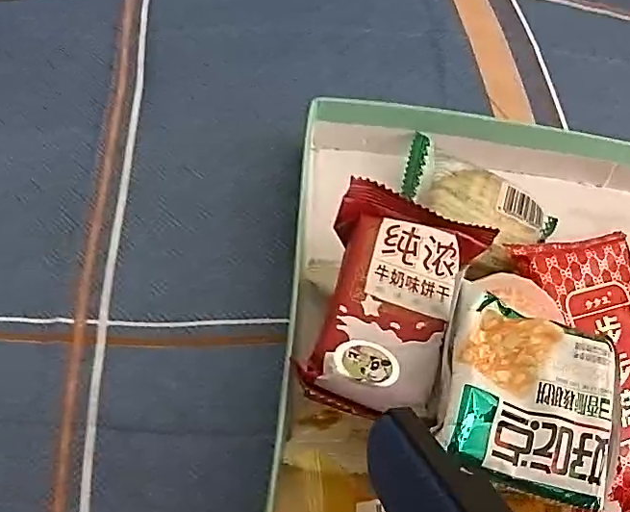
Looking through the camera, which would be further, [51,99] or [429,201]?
[51,99]

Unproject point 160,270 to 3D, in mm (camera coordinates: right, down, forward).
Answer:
(-64, 6, 239)

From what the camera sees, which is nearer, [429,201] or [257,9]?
[429,201]

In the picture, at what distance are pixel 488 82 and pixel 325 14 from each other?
101 mm

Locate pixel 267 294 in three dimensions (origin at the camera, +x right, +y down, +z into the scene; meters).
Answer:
(-0.019, 0.016, 0.239)

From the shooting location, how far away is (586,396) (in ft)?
0.538

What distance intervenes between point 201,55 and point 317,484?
0.224m

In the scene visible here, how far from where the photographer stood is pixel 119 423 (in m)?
0.205

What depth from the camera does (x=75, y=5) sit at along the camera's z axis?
1.040 feet

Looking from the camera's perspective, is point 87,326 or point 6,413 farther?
point 87,326

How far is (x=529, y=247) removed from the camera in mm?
226

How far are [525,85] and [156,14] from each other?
21.8 cm

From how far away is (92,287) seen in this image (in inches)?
9.10

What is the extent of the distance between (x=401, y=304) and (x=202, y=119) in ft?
0.477

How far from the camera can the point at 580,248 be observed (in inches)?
8.74

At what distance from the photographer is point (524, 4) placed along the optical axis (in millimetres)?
358

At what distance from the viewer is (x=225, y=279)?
9.45 inches
